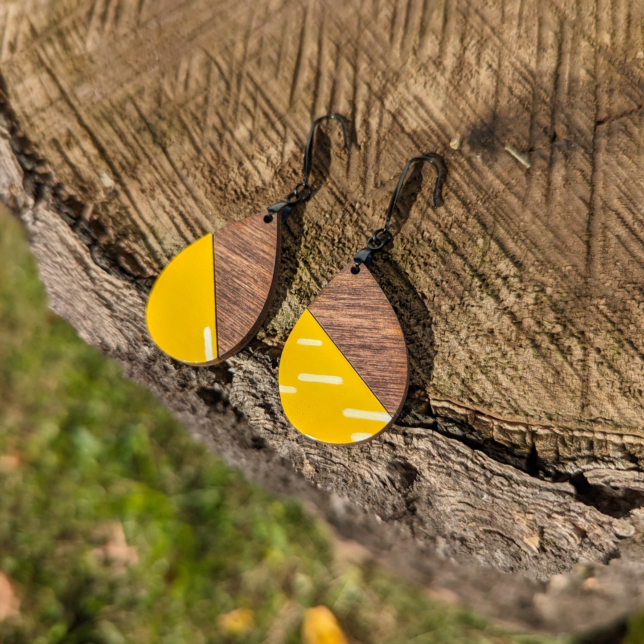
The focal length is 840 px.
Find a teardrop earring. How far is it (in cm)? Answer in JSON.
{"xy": [351, 350], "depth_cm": 16.8}
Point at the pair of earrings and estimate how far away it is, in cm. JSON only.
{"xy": [324, 337], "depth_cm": 16.7}
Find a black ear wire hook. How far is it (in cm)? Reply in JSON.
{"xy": [384, 231], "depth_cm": 16.2}
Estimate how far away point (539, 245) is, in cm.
15.2
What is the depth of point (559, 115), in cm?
15.4
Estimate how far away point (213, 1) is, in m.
0.170
